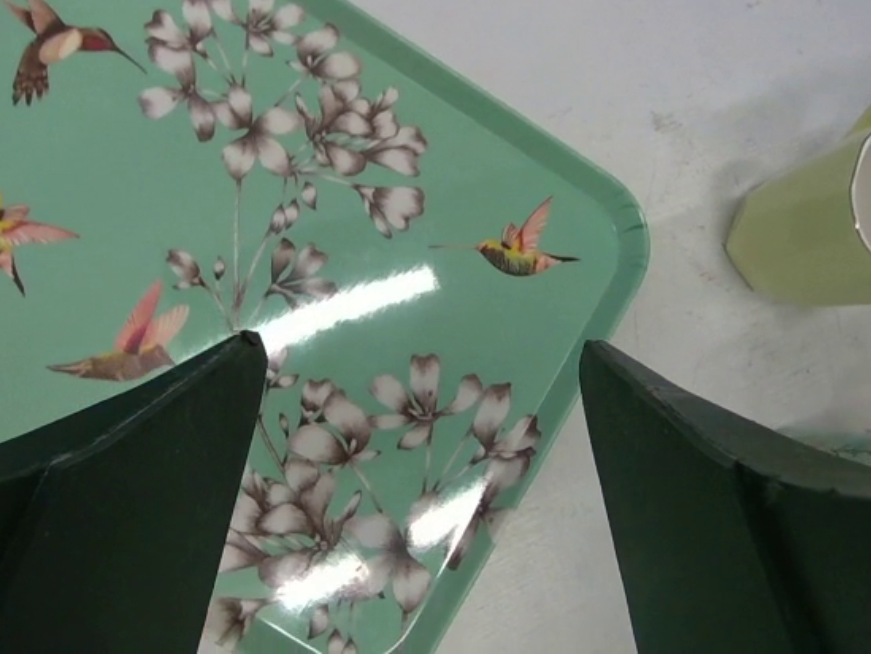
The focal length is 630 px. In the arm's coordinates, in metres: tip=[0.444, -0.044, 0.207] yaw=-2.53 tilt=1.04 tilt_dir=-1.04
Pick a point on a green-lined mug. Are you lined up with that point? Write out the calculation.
Green-lined mug: pixel (849, 229)
Spot straight below the gripper: (386, 361)
Offset right in the image ≈ 0.190 m
Offset up in the image ≈ 0.057 m
Image right, in the arm's axes = (cos(yaw), sin(yaw)) = (cos(-2.53), sin(-2.53)) = (-0.819, -0.574)
Image up, in the arm's axes = (-sin(yaw), cos(yaw)) = (0.574, -0.819)
Move = offset right * image right + offset up * image up = 0.190 * (-0.819, -0.574) + 0.057 * (0.574, -0.819) = (-0.123, -0.156) m
New position = tip + move = (0.444, -0.044) + (-0.123, -0.156) = (0.321, -0.200) m
Length of the move = sqrt((-0.123)^2 + (-0.156)^2) = 0.199 m
Lined up (within 0.02 m)? 0.199 >= 0.02, so no
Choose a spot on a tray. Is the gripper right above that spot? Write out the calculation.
Tray: pixel (272, 181)
Spot straight below the gripper: (386, 361)
Offset right in the image ≈ -0.063 m
Offset up in the image ≈ 0.094 m
Image right, in the arm's axes = (cos(yaw), sin(yaw)) = (cos(-2.53), sin(-2.53)) = (-0.819, -0.574)
Image up, in the arm's axes = (-sin(yaw), cos(yaw)) = (0.574, -0.819)
Move = offset right * image right + offset up * image up = -0.063 * (-0.819, -0.574) + 0.094 * (0.574, -0.819) = (0.106, -0.041) m
New position = tip + move = (0.444, -0.044) + (0.106, -0.041) = (0.550, -0.085) m
Length of the move = sqrt(0.106^2 + (-0.041)^2) = 0.114 m
Lined up (within 0.02 m)? 0.114 >= 0.02, so no
